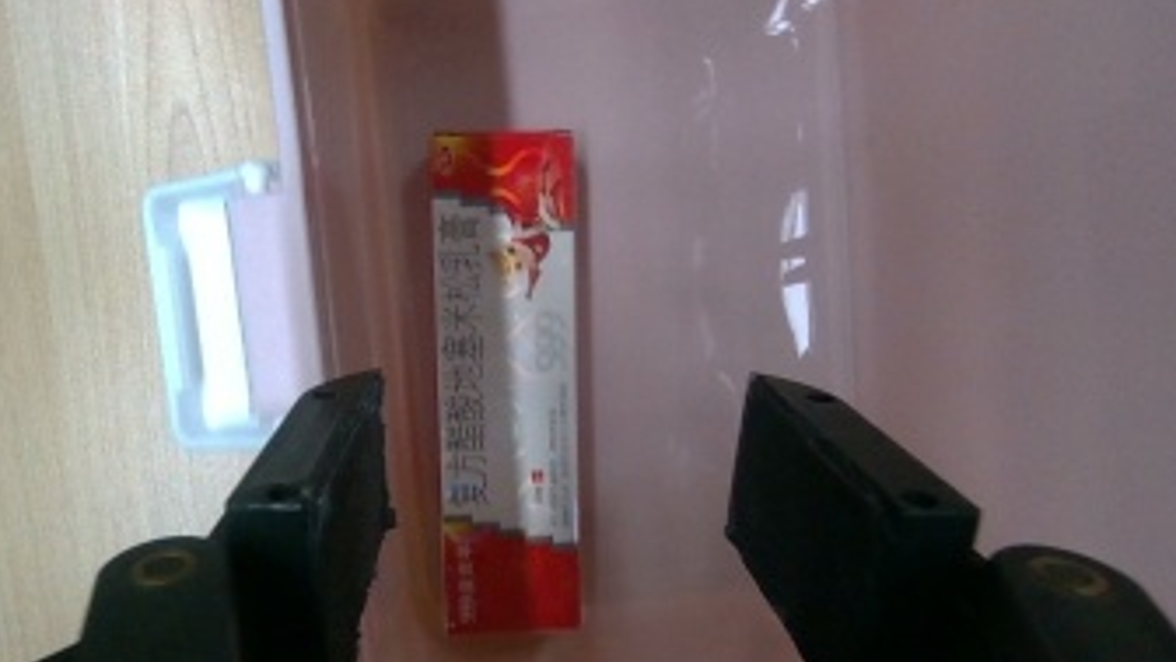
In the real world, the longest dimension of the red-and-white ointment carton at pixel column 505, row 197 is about 0.14 m.
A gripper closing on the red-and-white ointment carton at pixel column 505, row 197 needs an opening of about 0.04 m.
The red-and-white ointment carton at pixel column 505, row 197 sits 0.21 m from the camera.
